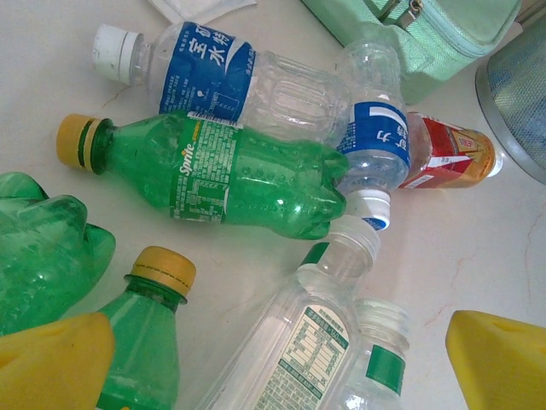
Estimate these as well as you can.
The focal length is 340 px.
estimated depth of the yellow-capped green bottle near (149, 333):
15 cm
pixel (51, 38) to the yellow-capped green bottle near (149, 333) dist:
20 cm
pixel (354, 362) depth (from camera):
17 cm
pixel (74, 137)-pixel (51, 38) closer to camera:
pixel (74, 137)
far object pixel (342, 108) vs pixel (55, 171):
pixel (342, 108)
pixel (97, 133) distance to camera:
18 cm
line length pixel (74, 137) to pixel (176, 191):
6 cm
range to pixel (176, 191):
17 cm
